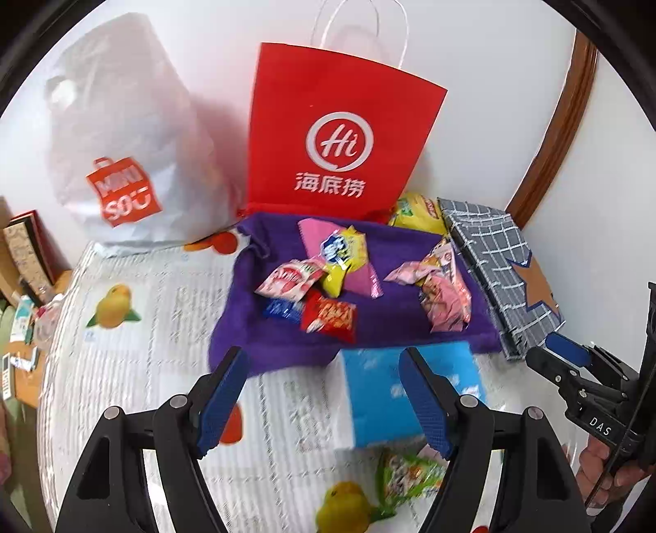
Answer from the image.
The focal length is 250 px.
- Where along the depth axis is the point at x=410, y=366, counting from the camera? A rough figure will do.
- 4 inches.
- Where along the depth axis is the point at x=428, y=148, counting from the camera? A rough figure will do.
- 16 inches.
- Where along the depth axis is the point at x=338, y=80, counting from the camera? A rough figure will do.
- 8 inches.
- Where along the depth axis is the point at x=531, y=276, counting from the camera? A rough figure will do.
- 16 inches.
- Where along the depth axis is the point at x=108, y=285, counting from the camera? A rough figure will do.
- 10 inches.
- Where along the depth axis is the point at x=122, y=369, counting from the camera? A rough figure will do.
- 8 inches.
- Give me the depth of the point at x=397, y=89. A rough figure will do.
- 9 inches.
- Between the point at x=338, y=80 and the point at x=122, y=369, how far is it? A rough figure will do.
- 16 inches.
